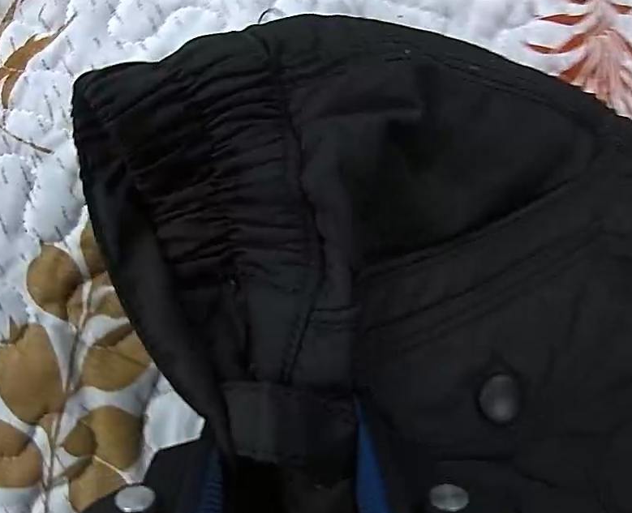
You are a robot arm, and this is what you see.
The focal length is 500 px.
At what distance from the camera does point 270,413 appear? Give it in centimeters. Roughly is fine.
10 centimetres

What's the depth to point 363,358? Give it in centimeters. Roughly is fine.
12 centimetres

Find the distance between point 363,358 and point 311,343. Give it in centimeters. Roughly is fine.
2 centimetres

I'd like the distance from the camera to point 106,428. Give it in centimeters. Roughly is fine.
12 centimetres

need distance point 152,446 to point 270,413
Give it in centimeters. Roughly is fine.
5 centimetres

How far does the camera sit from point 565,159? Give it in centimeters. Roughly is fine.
14 centimetres

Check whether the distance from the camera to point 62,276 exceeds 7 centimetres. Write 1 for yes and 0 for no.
1

